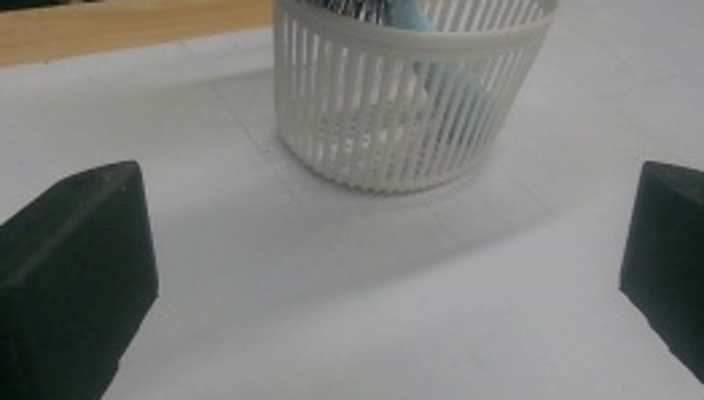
Could you estimate how far point (350, 49) is from the camera? 240 millimetres
Could you estimate how far point (399, 390) is from the camera? 224 millimetres
Could you estimate how far point (114, 97) is from the camera? 327 millimetres
